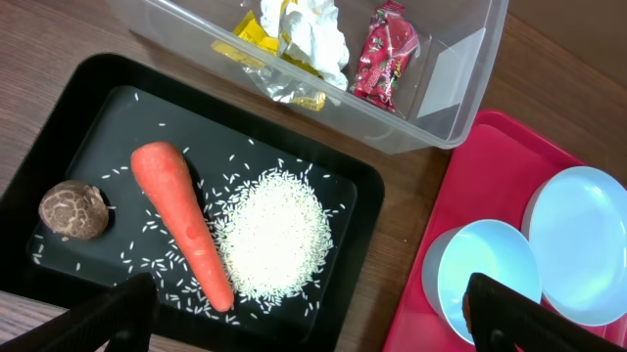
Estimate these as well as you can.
Input: After mirroring the image top-to-bottom, on which side of the gripper, left or right, would the carrot sit?
Output: Left.
Input: In the camera's image, would moving the carrot straight to the left head it toward the white tissue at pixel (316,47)?
Output: No.
Input: Which answer, right or left, is the mistaken side of the gripper where the red wrapper sits in the camera view?
Output: Left.
